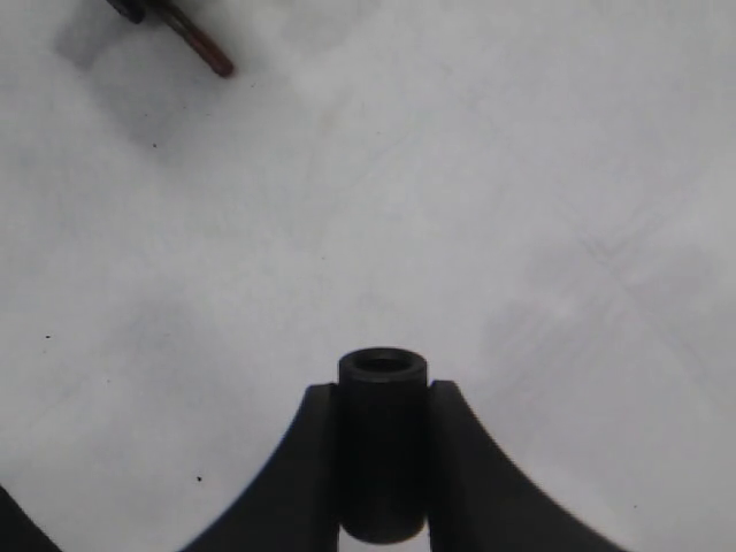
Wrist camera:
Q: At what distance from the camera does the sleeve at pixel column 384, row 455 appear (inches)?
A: 4.1
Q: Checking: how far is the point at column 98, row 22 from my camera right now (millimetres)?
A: 289
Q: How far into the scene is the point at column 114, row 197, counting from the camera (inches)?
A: 11.2
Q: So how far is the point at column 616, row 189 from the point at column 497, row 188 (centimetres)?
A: 6.9
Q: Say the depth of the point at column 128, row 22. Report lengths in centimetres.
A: 29.1
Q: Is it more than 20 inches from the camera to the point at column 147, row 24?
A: No.
